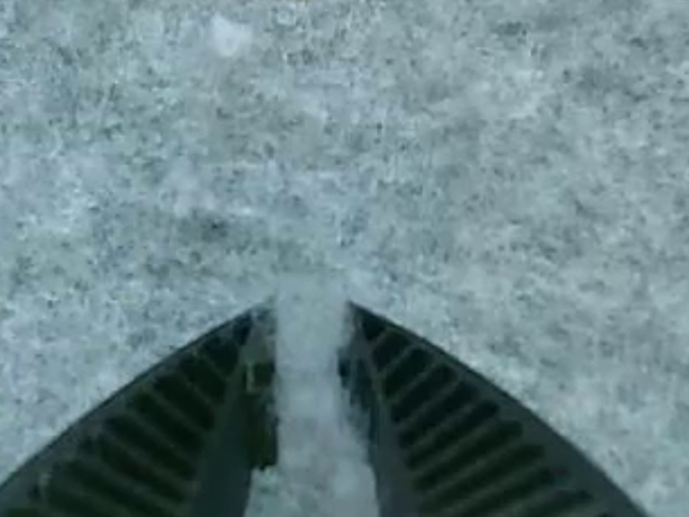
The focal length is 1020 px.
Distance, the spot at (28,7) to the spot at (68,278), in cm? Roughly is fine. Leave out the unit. 4
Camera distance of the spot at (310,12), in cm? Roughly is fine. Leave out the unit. 13
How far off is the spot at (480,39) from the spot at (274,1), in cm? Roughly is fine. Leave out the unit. 3
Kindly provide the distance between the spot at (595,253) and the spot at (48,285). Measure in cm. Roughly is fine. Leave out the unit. 7
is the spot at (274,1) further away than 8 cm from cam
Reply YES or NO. YES.
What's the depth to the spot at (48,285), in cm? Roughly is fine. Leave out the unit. 14
